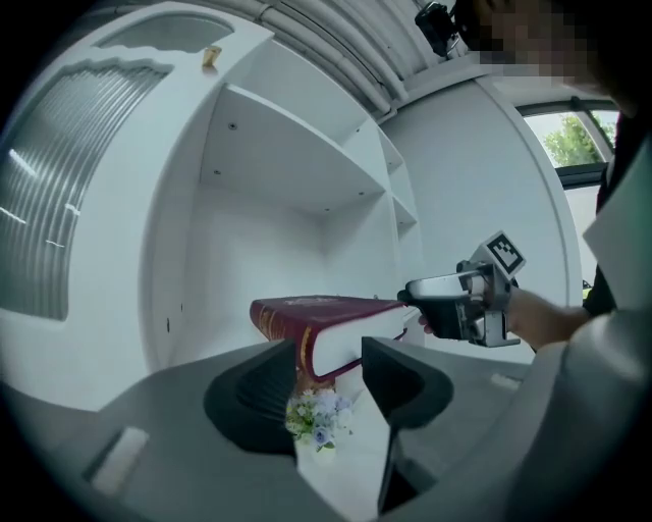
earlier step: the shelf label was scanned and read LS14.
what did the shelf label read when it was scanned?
the shelf label read LS14.
Judging by depth only, is pixel (269,379) nearer to the viewer than pixel (194,177)? Answer yes or no.
yes
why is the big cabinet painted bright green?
it isn't green, the cabinet is white.
Work out how far the book at (327,321) is from pixel (304,305). Measure in cm. Digits only.
9.3
Between pixel (378,377) and the book at (327,321), which is nearer the lens?
pixel (378,377)
Could you estimate how much farther pixel (443,149) is from the camera than pixel (281,172) in cm? Digits only.
40.6
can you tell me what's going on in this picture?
a thick dark red book is in front of an open white cabinet with empty shelves, with black gripper jaws in the foreground. a person on the right is holding another gripper device with a patterned cube marker on it. there's a small bunch of flowers below the book and a window in the background.
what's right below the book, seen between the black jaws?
a small bunch of flowers
